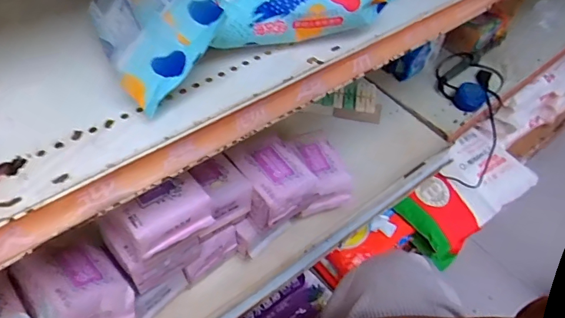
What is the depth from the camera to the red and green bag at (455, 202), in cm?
103.4
